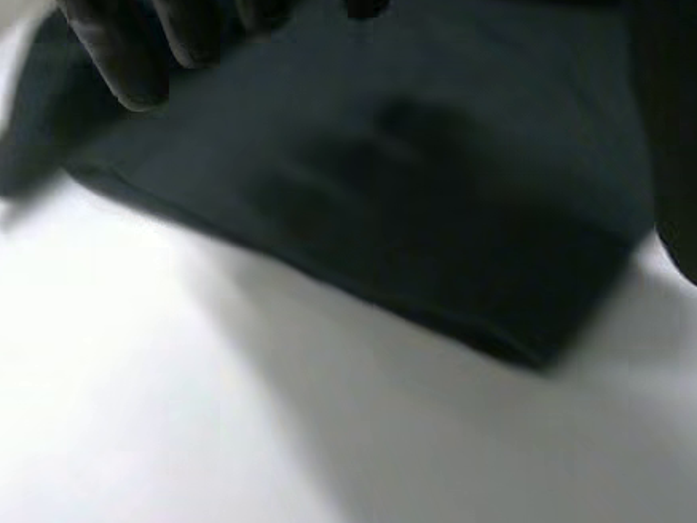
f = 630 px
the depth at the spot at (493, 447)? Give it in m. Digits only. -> 0.142
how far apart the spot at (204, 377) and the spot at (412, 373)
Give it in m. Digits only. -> 0.066
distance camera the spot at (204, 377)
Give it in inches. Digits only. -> 7.5
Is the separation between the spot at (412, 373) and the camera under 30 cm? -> Yes
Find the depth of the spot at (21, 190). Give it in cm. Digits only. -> 32.4
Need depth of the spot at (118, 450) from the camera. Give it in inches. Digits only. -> 7.4
